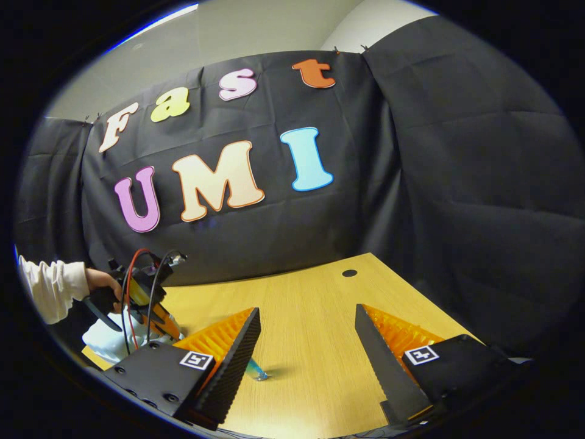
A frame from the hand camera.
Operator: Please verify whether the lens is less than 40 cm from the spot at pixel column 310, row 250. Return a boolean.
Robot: false
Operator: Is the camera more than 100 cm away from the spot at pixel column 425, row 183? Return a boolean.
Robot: false
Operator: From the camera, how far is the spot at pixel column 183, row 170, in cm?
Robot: ~76.0 cm
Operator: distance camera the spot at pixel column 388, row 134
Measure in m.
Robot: ~0.768 m
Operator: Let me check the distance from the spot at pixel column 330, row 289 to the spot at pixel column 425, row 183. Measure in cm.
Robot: ~60.7 cm
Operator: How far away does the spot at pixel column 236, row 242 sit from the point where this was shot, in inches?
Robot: ~31.7 in
